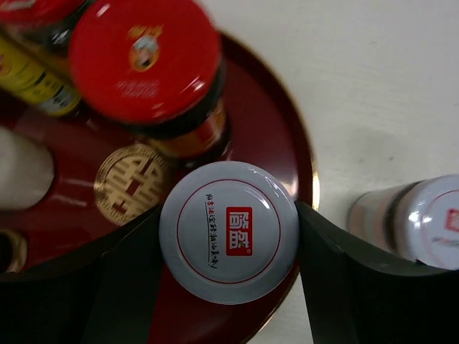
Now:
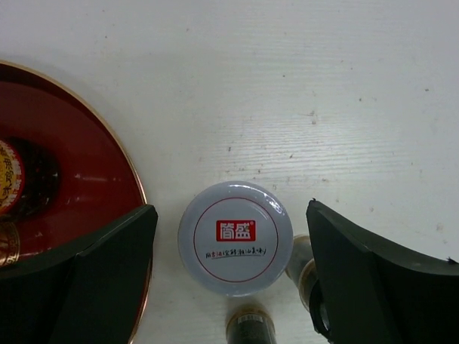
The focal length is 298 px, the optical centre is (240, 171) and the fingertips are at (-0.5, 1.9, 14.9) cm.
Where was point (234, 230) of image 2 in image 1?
out of view
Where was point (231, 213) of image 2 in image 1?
out of view
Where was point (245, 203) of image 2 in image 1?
out of view
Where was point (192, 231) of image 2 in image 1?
[422, 212]
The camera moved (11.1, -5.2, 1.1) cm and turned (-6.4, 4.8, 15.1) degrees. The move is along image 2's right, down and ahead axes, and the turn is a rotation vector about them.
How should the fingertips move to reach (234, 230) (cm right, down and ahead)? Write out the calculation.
Same point in image 1: out of view, so can't triangulate
Depth by eye ≈ 15.6 cm
Right of the camera = (x - centre x) × depth / focal length = (234 - 240) × 15.6 / 298 = -0.3 cm
Down from the camera = (y - centre y) × depth / focal length = (230 - 171) × 15.6 / 298 = 3.1 cm
Offset = (right, down, depth) - fingertips = (-0.3, 3.1, 15.6) - (-0.5, 1.9, 14.9) = (0.2, 1.2, 0.7) cm
Between the fingers? maybe
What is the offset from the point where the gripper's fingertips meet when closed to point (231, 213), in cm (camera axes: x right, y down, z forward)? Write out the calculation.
Same point in image 1: out of view, so can't triangulate
Depth by eye ≈ 15.7 cm
Right of the camera = (x - centre x) × depth / focal length = (231 - 240) × 15.7 / 298 = -0.5 cm
Down from the camera = (y - centre y) × depth / focal length = (213 - 171) × 15.7 / 298 = 2.2 cm
Offset = (right, down, depth) - fingertips = (-0.5, 2.2, 15.7) - (-0.5, 1.9, 14.9) = (0.0, 0.3, 0.8) cm
Between the fingers? yes
